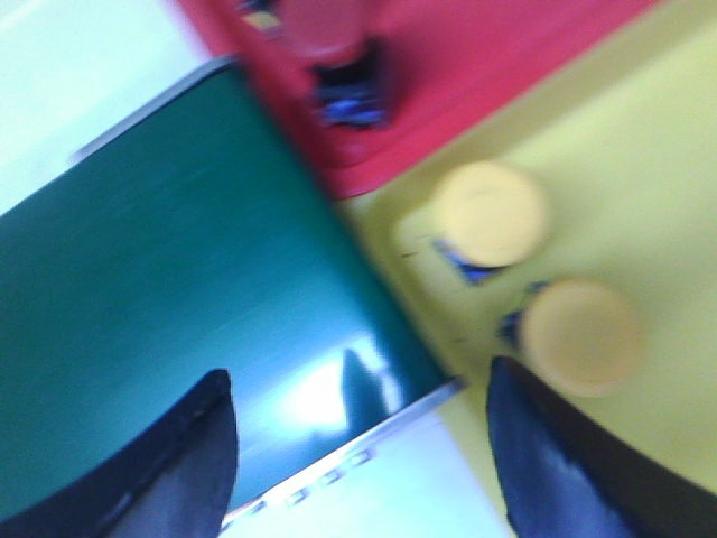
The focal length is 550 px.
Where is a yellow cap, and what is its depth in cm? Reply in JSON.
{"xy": [489, 210], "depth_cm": 19.3}
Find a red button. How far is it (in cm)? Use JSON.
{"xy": [325, 30], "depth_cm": 21.1}
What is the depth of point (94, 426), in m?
0.211
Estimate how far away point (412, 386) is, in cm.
19.6
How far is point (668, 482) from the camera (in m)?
0.071
